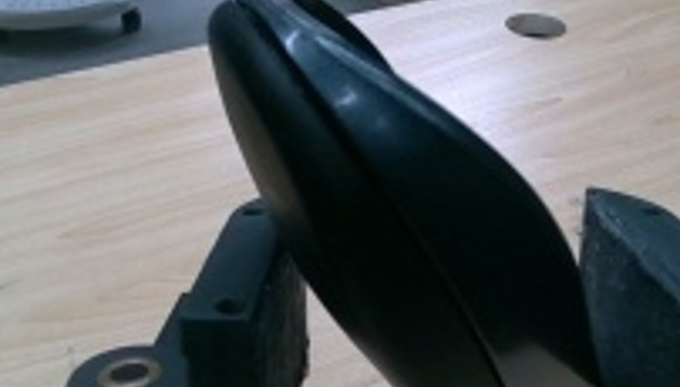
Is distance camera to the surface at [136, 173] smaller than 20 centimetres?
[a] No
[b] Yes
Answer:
a
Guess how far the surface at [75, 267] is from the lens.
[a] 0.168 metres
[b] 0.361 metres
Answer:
b
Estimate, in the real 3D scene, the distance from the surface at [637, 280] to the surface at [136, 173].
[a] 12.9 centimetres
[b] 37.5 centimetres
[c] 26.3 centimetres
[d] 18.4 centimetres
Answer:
b
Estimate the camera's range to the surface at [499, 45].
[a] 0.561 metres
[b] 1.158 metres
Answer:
a
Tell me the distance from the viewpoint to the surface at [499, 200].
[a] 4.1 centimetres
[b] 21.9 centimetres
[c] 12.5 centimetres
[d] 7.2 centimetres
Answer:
d
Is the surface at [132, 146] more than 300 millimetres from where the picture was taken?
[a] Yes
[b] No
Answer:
a
